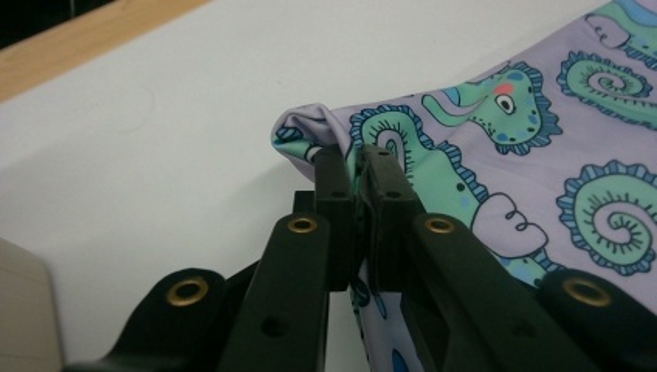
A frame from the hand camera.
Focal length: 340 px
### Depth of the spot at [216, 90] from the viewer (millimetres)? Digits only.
190

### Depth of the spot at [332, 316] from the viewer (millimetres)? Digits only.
125

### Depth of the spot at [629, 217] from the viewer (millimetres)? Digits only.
119

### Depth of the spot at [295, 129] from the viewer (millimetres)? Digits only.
124

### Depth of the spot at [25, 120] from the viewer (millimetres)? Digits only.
192

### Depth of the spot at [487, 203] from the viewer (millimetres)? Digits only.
118

